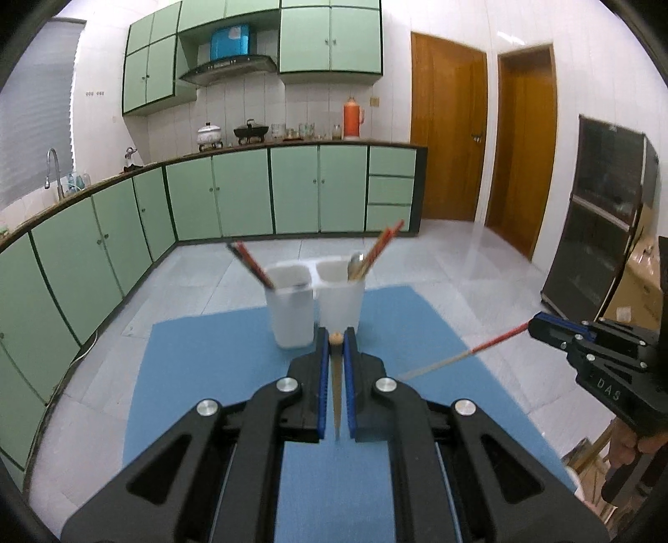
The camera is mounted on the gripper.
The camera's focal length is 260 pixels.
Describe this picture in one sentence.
Black gripper jaws hold a pointed wooden stick over a blue surface with a white utensil holder on it, in a kitchen with pale green cabinets.
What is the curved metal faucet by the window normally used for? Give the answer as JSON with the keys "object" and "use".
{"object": "faucet", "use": "running water for washing and filling things"}
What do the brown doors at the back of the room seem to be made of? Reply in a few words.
Wood, by the look of them
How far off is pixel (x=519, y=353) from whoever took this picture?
0.960 m from the camera.
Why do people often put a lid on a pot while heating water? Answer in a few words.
To make it boil faster
